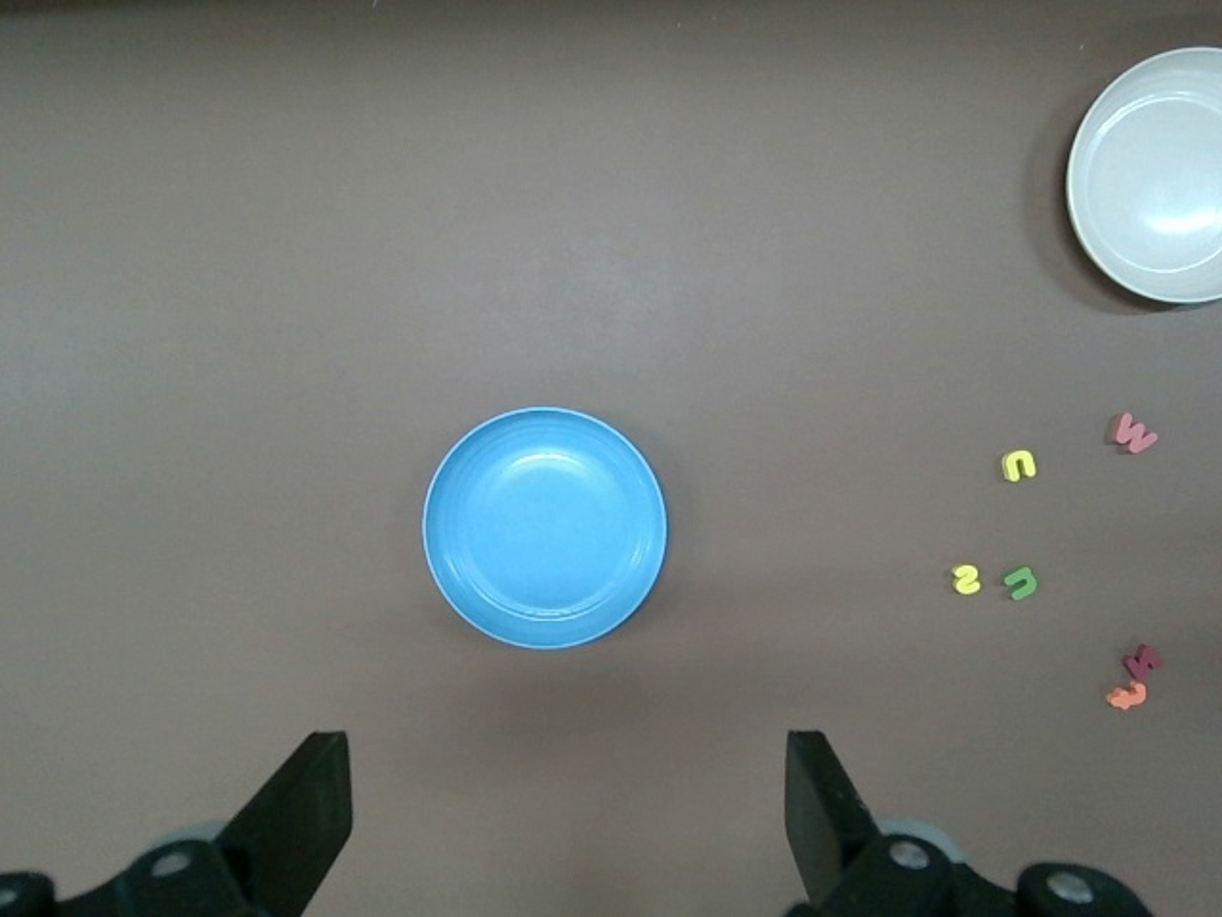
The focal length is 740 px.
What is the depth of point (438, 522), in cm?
60.5
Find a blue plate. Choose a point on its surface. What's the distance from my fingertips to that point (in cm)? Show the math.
Where the fingertips would meet: at (570, 746), depth ≈ 16.4 cm
Blue plate: at (545, 511), depth ≈ 61.7 cm
Forward = object depth - fingertip depth = 61.7 - 16.4 = 45.3 cm
Right of the fingertips ≈ -4.9 cm
Down from the fingertips ≈ -2.5 cm
Total distance = sqrt(forward^2 + right^2 + down^2) = sqrt(45.3^2 + (-4.9)^2 + (-2.5)^2) = 45.6 cm
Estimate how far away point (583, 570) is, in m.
0.619
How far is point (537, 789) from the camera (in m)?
0.640
